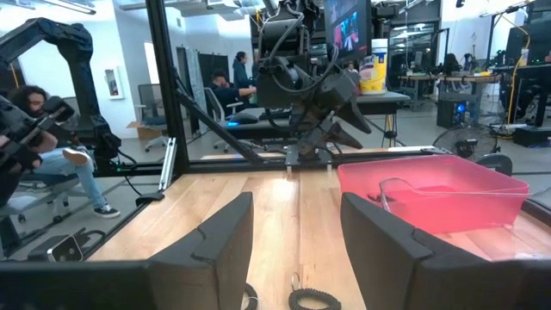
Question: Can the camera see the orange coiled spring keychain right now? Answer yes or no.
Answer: No

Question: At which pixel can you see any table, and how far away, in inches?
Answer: x=207, y=196, 25.1 inches

